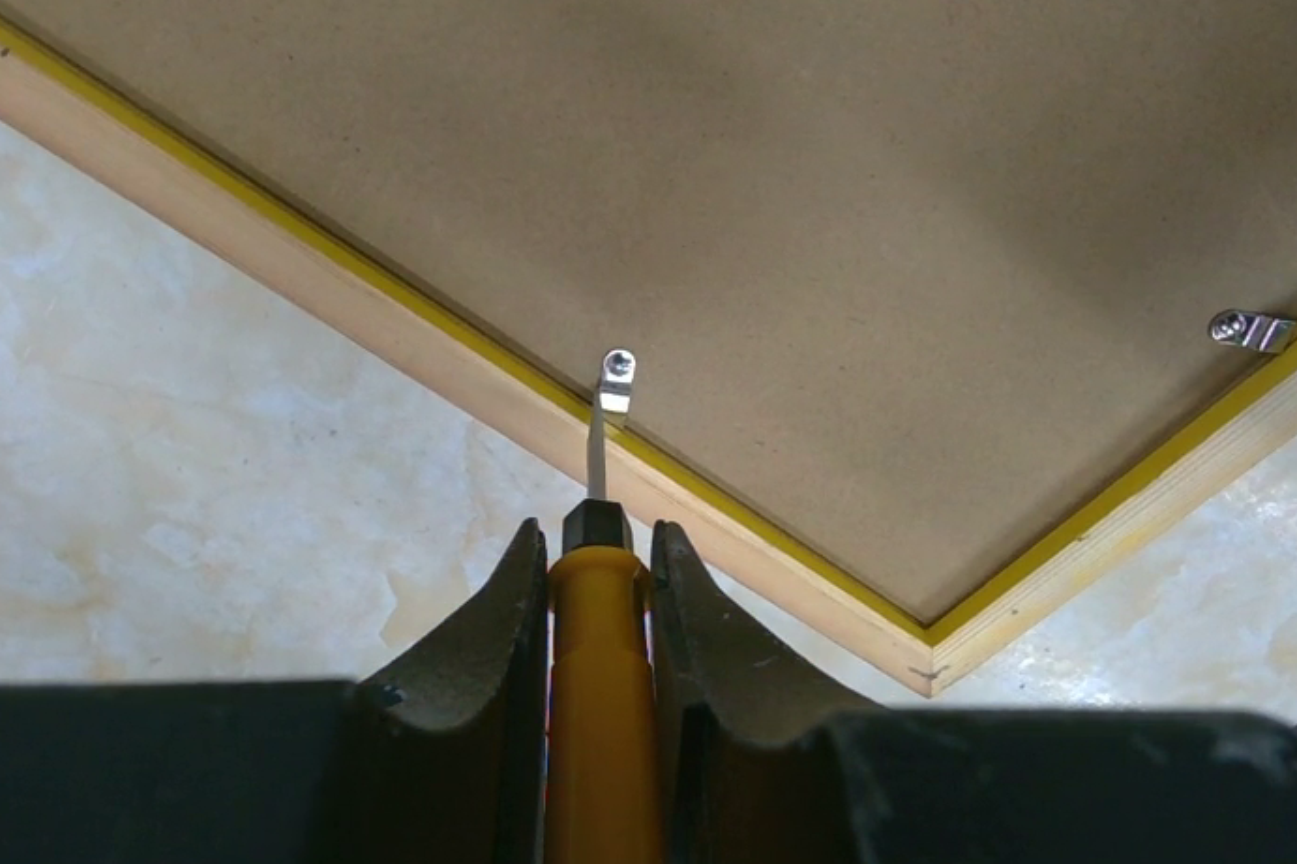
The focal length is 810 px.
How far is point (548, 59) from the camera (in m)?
0.163
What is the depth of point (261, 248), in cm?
17.7
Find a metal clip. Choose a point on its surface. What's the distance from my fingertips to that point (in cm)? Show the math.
Where the fingertips would meet: at (607, 544), depth: about 14.9 cm
Metal clip: at (1252, 330), depth: about 18.2 cm
Forward = object depth - fingertip depth = 18.2 - 14.9 = 3.3 cm
Right of the fingertips: about 14.7 cm
Down from the fingertips: about -4.4 cm
Distance = sqrt(forward^2 + right^2 + down^2) = sqrt(3.3^2 + 14.7^2 + (-4.4)^2) = 15.7 cm
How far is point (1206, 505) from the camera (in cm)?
21.4
